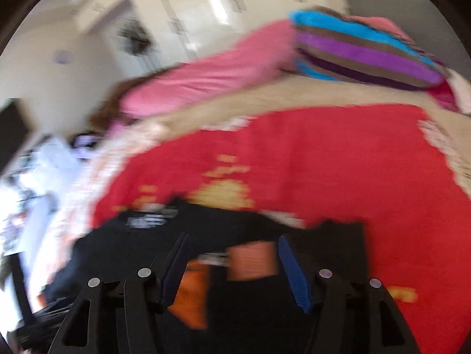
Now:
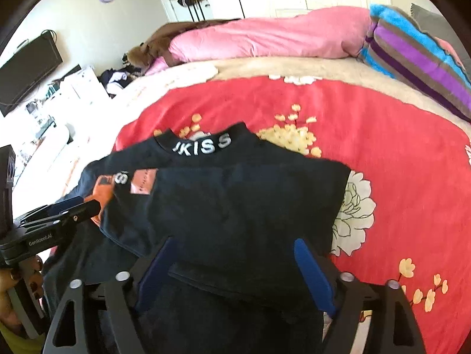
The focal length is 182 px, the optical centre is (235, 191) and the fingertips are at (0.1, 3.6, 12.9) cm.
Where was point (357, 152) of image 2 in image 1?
[287, 191]
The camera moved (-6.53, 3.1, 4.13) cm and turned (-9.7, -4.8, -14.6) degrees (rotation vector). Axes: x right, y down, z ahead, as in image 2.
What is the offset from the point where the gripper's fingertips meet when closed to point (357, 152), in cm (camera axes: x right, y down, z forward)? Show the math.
Match in image 1: (287, 191)
Lens distortion: too large to triangulate
Depth by eye ≈ 19.6 cm
Right of the camera ≈ 16.1 cm
Down from the camera ≈ -5.2 cm
Offset = (right, down, depth) - fingertips = (16.1, -5.2, 19.6) - (0.1, 3.6, 12.9) = (16.0, -8.8, 6.7) cm
Would closing now pinch that exact spot? no
